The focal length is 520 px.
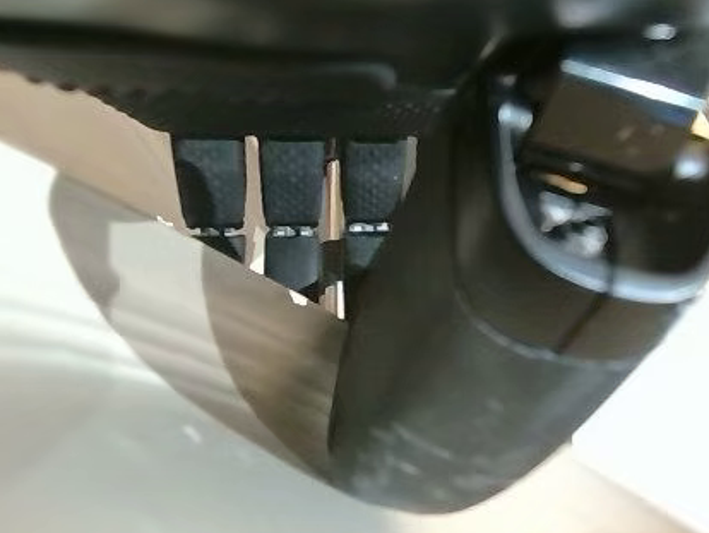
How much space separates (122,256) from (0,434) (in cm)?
4.0

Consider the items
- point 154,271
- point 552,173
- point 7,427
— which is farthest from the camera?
point 154,271

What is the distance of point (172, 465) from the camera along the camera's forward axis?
80mm

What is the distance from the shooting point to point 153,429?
83 millimetres

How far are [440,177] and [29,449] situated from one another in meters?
0.06

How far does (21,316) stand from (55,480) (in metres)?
0.03

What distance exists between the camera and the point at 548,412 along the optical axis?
0.06 m

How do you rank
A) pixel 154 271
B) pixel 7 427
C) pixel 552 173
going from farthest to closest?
pixel 154 271 > pixel 7 427 > pixel 552 173

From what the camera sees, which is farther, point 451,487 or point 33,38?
point 451,487

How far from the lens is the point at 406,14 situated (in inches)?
1.92

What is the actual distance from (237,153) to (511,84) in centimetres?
7.7

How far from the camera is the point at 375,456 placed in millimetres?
86

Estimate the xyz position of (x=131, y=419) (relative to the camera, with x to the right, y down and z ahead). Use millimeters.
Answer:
(-35, 24, 82)

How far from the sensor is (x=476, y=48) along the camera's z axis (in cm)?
5.1

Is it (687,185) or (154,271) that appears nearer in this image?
(687,185)

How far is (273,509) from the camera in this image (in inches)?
3.24

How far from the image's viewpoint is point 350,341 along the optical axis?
9.0cm

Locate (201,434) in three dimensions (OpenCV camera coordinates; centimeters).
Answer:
(-2.6, 2.8, 8.8)

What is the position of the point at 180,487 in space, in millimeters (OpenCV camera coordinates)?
(-26, 33, 77)

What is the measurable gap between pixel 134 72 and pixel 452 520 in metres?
0.09

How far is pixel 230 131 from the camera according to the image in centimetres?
8.5

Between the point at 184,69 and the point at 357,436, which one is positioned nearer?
the point at 184,69
